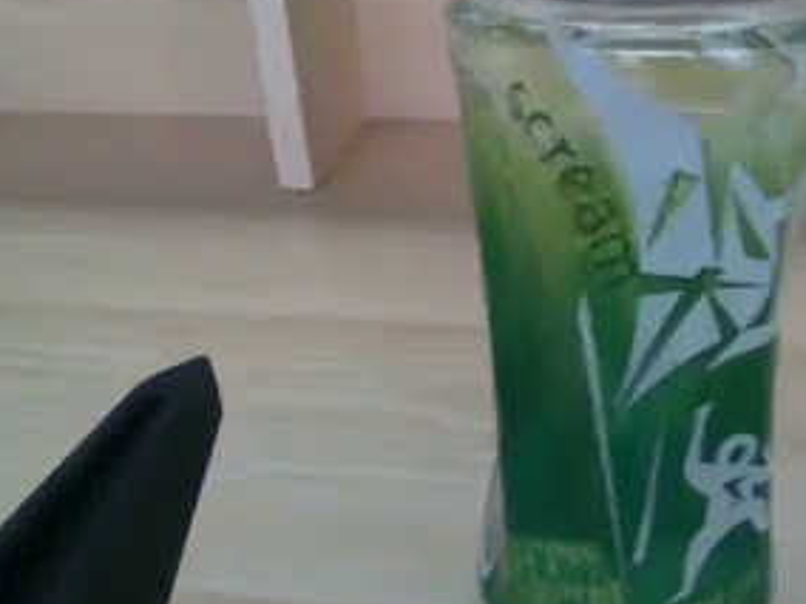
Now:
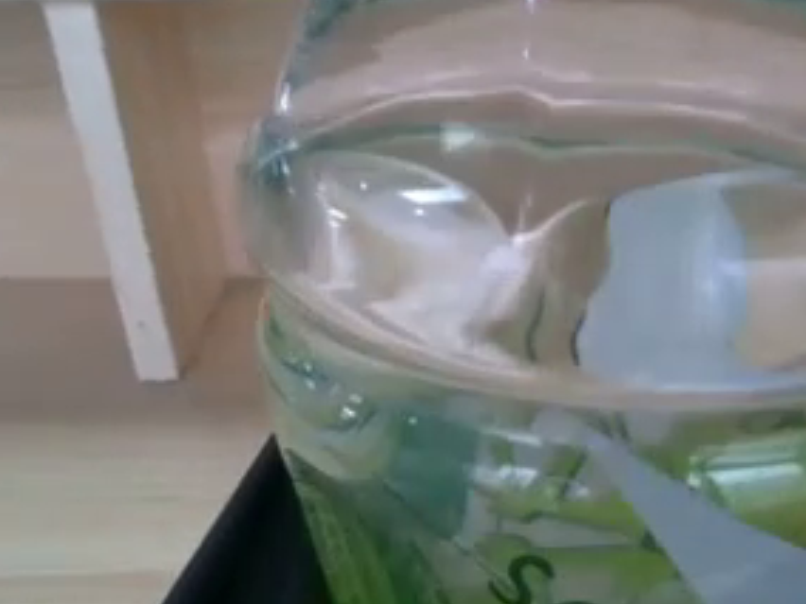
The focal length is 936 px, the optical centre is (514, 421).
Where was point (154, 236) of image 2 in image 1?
[301, 58]
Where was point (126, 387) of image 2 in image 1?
[270, 194]
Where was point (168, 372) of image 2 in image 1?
[306, 183]
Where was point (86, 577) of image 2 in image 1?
[224, 315]
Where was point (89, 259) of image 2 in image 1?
[244, 94]
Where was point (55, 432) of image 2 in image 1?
[210, 221]
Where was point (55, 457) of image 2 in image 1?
[208, 238]
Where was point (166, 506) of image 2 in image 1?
[292, 274]
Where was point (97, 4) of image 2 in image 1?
out of view
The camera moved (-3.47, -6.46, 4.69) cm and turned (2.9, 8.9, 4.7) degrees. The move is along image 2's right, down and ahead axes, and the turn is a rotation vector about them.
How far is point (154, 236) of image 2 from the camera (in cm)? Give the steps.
Match in image 1: (301, 58)
Lens distortion: small
Corrected for the turn = (301, 58) rotated by (-2.9, -8.9, -4.7) degrees = (118, 120)
Disparity in y = 120 - 236 = -116 px
Pixels from centre = 120 - 421 = -301 px
Depth = (focal length · move down - pixels from centre · move ahead) / disparity = (936 · (-6.46) - (-301) · 4.69) / (-116) = (-6046.56 - (-1411.69)) / (-116) = -4634.87 / (-116) = 40.0 cm
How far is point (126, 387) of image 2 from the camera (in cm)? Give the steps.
Match in image 1: (270, 194)
Lens distortion: small
Corrected for the turn = (270, 194) rotated by (-2.9, -8.9, -4.7) degrees = (93, 260)
Disparity in y = 260 - 387 = -127 px
Pixels from centre = 260 - 421 = -161 px
Depth = (focal length · move down - pixels from centre · move ahead) / disparity = (936 · (-6.46) - (-161) · 4.69) / (-127) = (-6046.56 - (-755.09)) / (-127) = -5291.47 / (-127) = 41.7 cm
